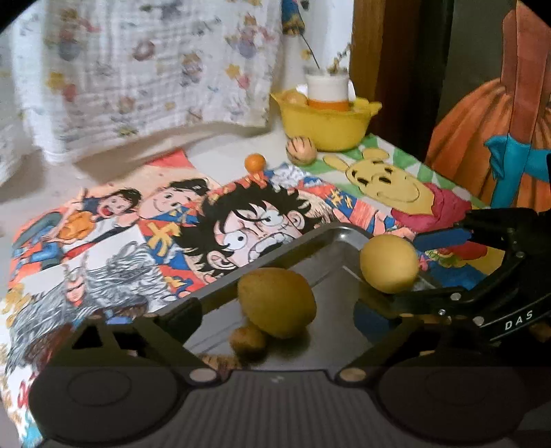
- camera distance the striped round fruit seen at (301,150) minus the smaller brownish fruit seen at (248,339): 0.223 m
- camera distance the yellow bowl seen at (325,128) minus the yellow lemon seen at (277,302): 0.234 m
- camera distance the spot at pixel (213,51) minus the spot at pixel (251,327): 0.144 m
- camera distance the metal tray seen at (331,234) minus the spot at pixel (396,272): 0.085 m
